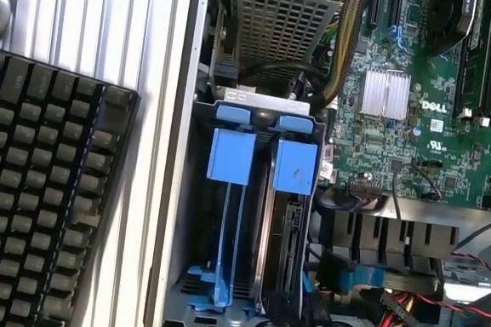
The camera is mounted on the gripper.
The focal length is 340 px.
The real-world width of the finned silver heatsink near [386, 88] is close to 44 millimeters.
Looking through the camera, the black keyboard near [66, 121] is about 282 millimeters away.
The Euclidean distance from the green motherboard near [473, 152] to the black keyboard near [66, 121] measures 381 millimeters.
